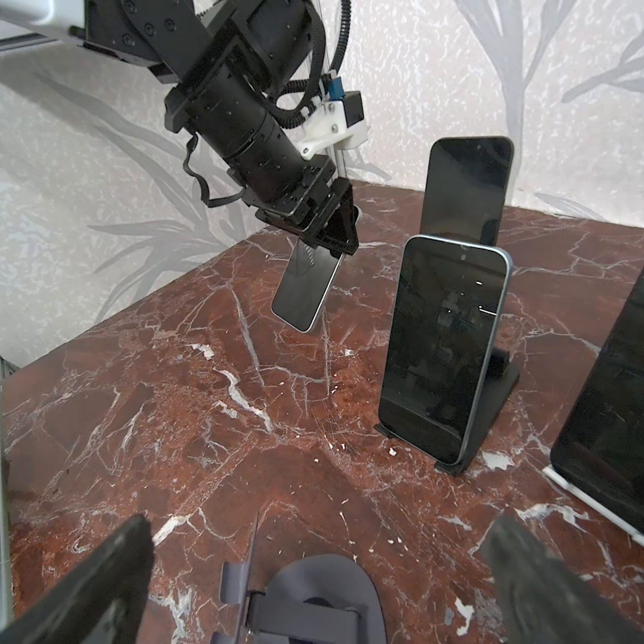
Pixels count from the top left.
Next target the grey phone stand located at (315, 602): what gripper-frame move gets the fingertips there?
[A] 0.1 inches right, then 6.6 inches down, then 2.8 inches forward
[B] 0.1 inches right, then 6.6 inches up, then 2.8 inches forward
[A]

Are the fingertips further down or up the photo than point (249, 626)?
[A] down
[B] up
[B]

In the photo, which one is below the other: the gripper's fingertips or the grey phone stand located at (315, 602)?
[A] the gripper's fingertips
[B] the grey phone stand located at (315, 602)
[B]

